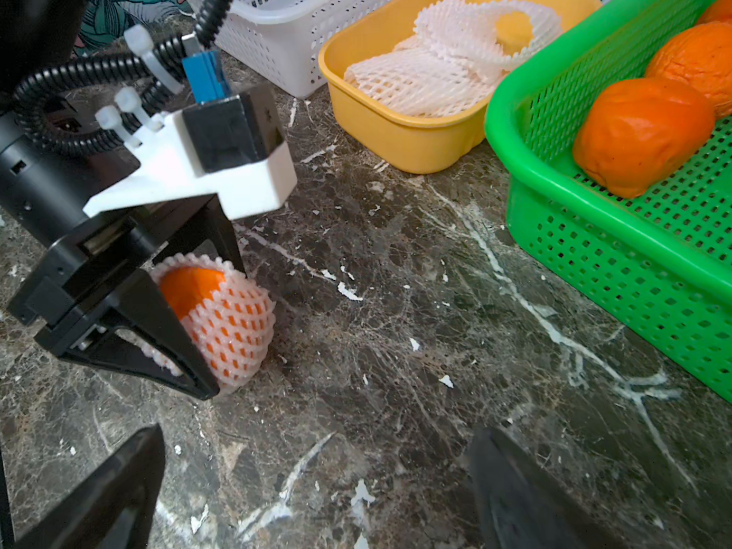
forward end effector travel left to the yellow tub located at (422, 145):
8.7 inches
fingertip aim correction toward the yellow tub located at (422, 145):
right: 3.3 inches, up: 1.0 inches
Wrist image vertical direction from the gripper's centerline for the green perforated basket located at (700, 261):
up
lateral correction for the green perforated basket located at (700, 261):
right: 6.3 inches
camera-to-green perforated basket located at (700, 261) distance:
5.8 inches
